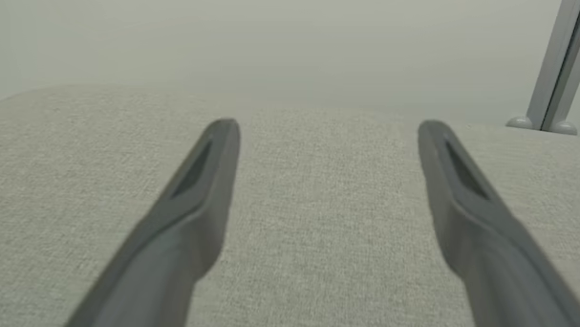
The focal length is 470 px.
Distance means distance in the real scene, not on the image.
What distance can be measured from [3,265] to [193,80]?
21.12 inches

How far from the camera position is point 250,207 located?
12.20 inches

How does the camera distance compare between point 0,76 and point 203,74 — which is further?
point 0,76

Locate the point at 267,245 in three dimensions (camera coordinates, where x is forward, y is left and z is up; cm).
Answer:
(28.2, 1.2, -4.7)

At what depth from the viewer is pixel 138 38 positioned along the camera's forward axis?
760 millimetres

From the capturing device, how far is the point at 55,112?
1.419 ft

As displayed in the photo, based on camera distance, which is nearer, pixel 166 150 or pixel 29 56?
pixel 166 150

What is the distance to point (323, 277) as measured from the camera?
261 mm

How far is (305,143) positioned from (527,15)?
445mm

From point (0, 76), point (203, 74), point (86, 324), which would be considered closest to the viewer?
point (86, 324)

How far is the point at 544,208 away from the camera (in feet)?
1.01

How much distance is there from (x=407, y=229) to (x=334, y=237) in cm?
4.6

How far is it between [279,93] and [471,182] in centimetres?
68.4

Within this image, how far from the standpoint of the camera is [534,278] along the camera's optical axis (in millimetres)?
64

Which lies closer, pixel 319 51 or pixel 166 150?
pixel 166 150

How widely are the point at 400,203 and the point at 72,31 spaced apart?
0.68 m

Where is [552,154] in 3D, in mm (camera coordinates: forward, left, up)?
(382, -228, 6)

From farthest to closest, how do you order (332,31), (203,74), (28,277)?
(203,74), (332,31), (28,277)

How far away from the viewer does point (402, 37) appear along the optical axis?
0.67 metres

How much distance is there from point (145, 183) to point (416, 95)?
1.630ft

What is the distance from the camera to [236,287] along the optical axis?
0.26 meters

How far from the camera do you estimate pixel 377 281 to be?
10.17 inches

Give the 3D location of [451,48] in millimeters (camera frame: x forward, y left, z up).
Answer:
(660, -242, 170)
